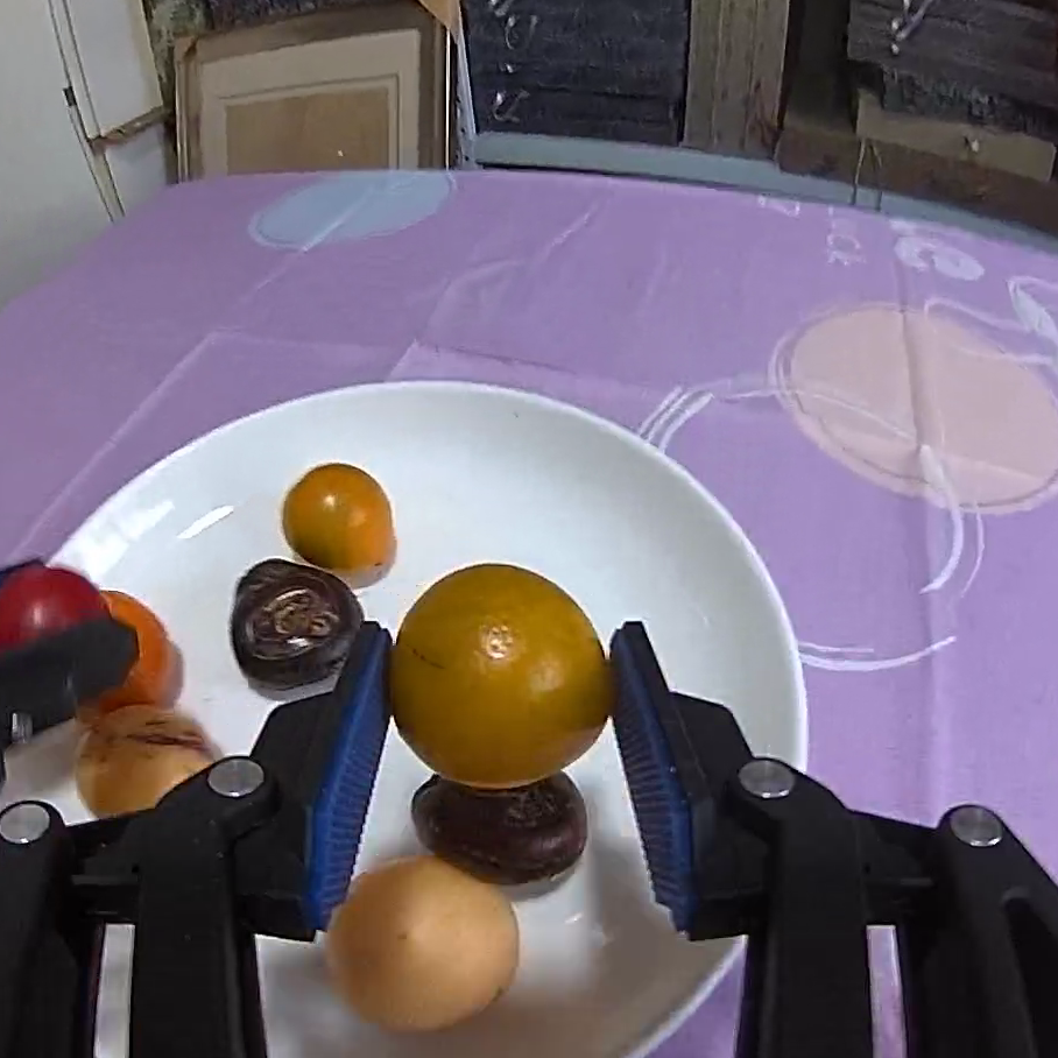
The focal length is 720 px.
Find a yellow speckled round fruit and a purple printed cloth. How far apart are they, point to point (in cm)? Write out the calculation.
Yellow speckled round fruit: at (499, 685), depth ≈ 10.4 cm
Purple printed cloth: at (1049, 564), depth ≈ 22.6 cm
Gap in the image plane ≈ 22.4 cm
Depth gap = 22.6 − 10.4 = 12.2 cm
Straight-line distance = √(gap in the image plane² + depth gap²) = √(22.4² + 12.2²) = 25.5 cm
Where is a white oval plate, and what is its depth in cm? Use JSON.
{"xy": [493, 474], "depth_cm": 26.8}
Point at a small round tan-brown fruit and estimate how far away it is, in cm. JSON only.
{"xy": [422, 943], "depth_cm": 13.3}
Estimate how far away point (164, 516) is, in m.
0.260
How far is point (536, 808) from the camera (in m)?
0.154
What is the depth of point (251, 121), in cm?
124.7
